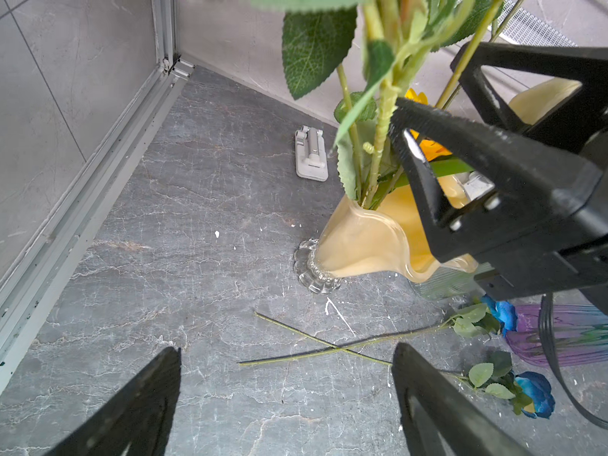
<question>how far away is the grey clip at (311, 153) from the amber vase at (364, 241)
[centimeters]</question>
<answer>29.0</answer>
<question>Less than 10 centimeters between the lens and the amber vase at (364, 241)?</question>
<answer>no</answer>
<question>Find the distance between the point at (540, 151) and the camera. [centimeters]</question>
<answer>9.6</answer>
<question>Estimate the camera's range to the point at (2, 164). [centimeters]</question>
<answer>25.4</answer>
